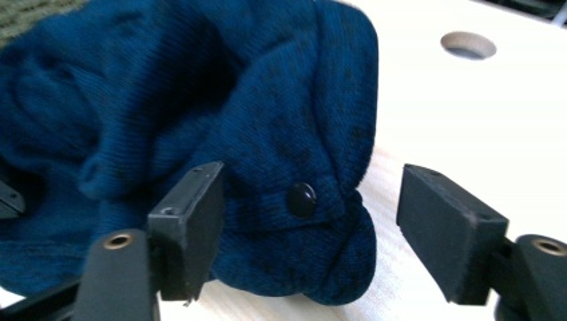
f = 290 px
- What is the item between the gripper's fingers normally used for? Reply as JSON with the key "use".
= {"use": "being worn as clothing"}
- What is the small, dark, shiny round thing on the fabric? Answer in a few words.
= A button
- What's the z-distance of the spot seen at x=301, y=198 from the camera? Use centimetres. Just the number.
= 11.7
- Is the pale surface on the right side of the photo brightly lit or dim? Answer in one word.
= Bright
